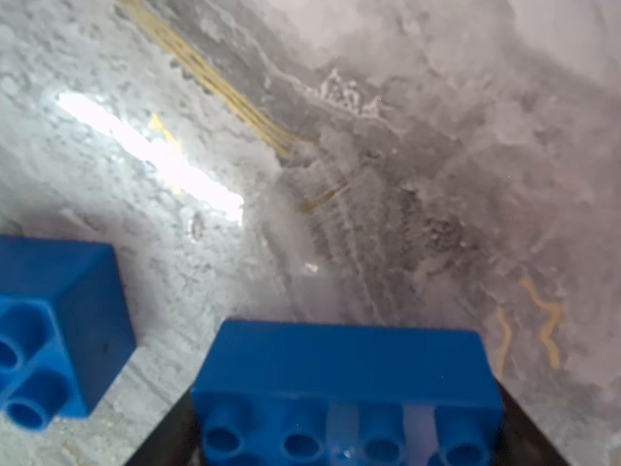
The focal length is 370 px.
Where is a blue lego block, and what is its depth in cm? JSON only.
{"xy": [395, 408], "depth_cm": 7.3}
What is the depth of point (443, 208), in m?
0.079
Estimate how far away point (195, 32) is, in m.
0.068
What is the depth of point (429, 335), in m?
0.088
